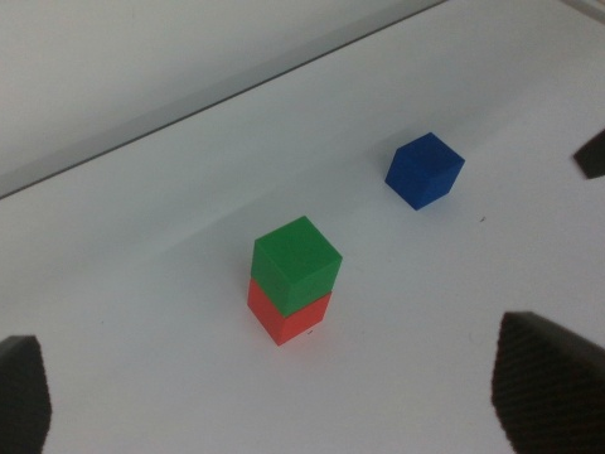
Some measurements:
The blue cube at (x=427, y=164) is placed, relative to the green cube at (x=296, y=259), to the right in this shot.
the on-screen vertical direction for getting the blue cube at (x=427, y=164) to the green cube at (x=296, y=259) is down
